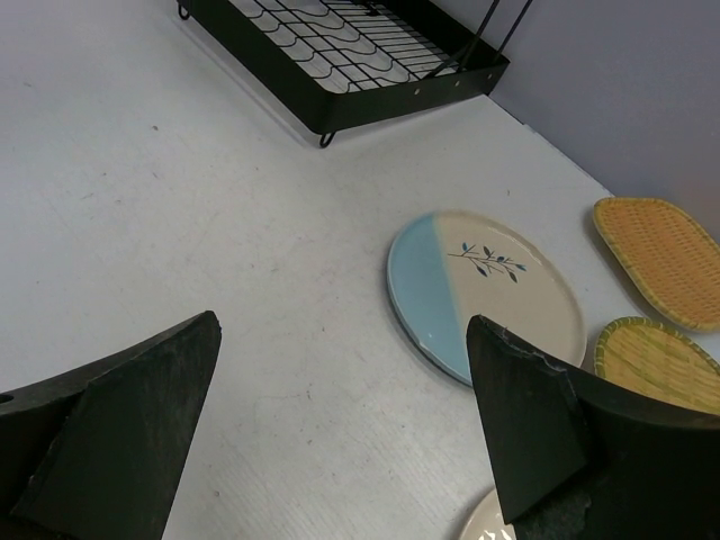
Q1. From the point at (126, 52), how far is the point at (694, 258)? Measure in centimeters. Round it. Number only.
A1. 74

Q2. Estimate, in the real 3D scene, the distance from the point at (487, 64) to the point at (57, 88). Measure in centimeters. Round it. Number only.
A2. 59

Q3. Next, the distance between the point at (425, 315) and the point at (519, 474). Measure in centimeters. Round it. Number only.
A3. 29

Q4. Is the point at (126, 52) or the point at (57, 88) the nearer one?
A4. point at (57, 88)

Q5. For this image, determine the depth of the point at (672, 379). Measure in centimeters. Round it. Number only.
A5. 43

